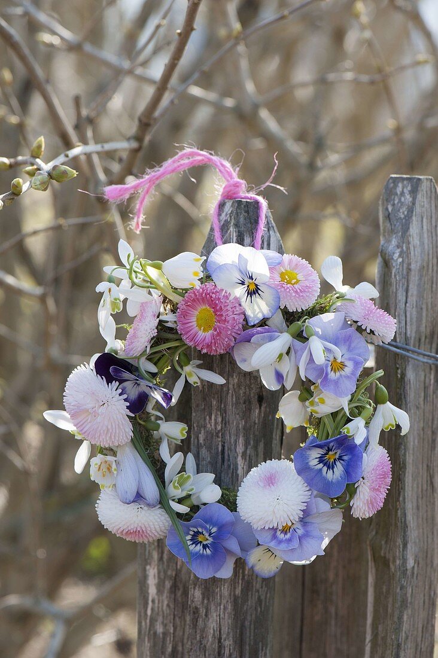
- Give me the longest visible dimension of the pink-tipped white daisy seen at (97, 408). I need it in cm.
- about 4.5cm
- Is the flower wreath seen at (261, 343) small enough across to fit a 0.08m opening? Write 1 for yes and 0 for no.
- 0
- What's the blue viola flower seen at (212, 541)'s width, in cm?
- about 4.3cm
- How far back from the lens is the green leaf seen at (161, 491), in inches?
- about 18.6in
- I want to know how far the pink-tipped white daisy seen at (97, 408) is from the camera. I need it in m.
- about 0.457m
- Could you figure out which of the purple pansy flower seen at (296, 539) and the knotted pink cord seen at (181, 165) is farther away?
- the knotted pink cord
